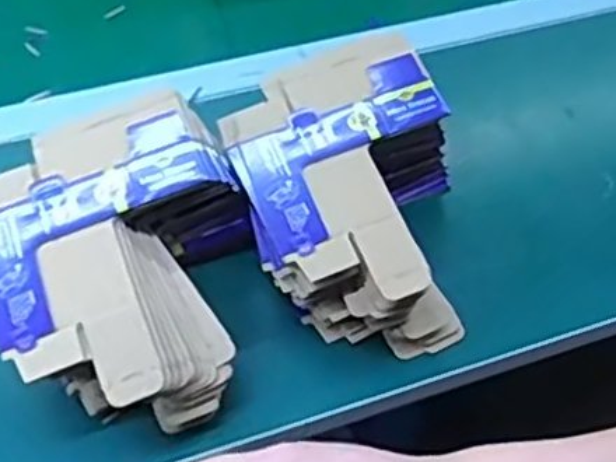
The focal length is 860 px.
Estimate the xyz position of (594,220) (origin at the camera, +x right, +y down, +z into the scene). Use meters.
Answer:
(0.197, -0.008, 0.574)

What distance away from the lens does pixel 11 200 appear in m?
0.562

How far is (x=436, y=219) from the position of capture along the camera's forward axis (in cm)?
59.7

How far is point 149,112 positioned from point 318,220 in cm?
13.9

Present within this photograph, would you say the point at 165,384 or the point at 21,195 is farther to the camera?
the point at 21,195

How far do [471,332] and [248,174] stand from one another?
0.174 meters

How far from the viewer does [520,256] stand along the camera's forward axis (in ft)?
1.878

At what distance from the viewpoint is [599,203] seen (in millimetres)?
584

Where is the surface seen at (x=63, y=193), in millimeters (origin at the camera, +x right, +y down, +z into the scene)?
(-144, -22, 557)

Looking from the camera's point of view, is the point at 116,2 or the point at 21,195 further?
the point at 116,2

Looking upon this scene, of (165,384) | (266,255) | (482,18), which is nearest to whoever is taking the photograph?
(165,384)

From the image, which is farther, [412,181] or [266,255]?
[412,181]

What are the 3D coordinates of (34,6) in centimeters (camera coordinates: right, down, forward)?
(-23.0, -19.3, 80.6)

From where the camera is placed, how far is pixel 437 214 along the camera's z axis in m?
0.601

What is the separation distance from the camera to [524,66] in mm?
689

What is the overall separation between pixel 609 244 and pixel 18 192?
0.374 metres

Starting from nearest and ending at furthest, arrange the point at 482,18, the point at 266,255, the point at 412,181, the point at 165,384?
the point at 165,384, the point at 266,255, the point at 412,181, the point at 482,18

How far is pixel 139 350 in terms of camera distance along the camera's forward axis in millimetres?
485

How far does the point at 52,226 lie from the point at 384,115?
21.3 cm

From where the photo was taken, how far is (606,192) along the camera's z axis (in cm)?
58.7

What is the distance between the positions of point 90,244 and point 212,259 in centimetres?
8.0

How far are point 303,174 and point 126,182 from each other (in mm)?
105

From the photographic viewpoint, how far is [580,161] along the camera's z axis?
61.8 cm
